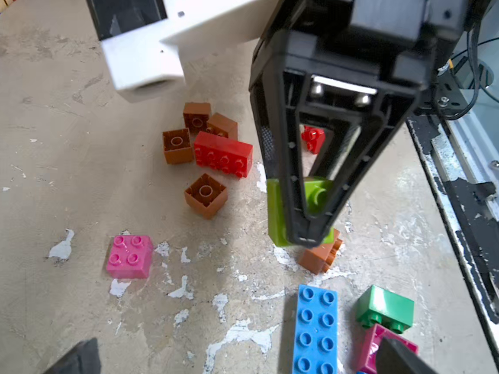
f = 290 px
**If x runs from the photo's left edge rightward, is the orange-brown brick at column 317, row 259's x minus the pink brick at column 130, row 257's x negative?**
No

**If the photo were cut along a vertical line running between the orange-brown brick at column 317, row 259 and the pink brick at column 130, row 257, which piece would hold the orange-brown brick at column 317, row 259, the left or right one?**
Right

